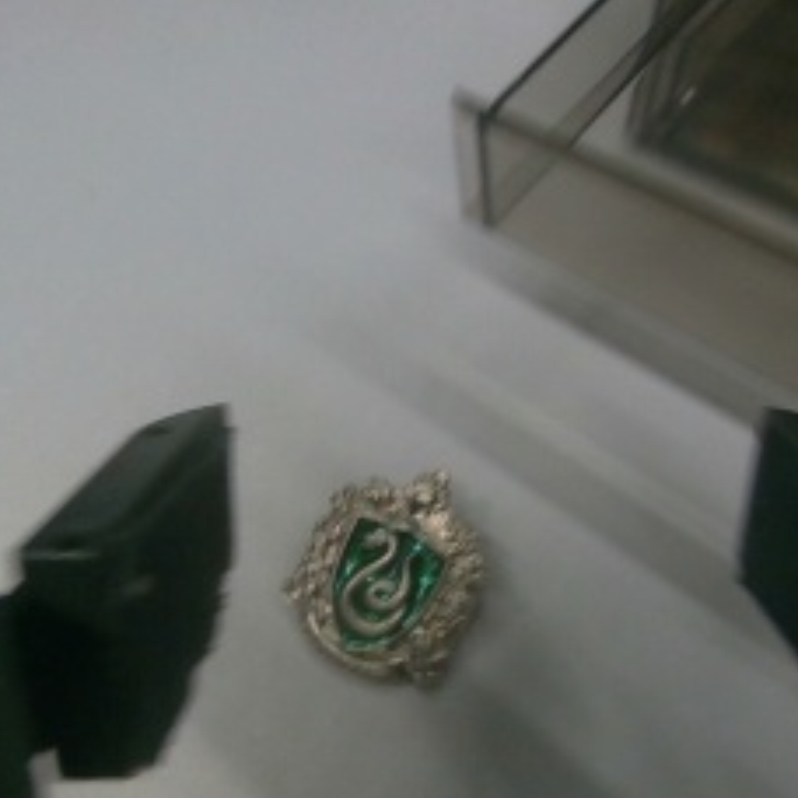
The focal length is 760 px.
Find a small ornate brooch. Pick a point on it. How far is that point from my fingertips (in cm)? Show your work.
Where the fingertips would meet: pixel (472, 460), depth ≈ 11.2 cm
Small ornate brooch: pixel (390, 572), depth ≈ 13.9 cm
Ahead = object depth − fingertip depth = 13.9 − 11.2 = 2.7 cm
Right of the fingertips ≈ -1.3 cm
Down from the fingertips ≈ 2.2 cm
Straight-line distance = √(ahead² + right² + down²) = √(2.7² + (-1.3)² + 2.2²) = 3.7 cm
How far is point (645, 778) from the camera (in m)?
0.127
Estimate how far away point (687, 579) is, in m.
0.144
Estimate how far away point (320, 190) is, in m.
0.206
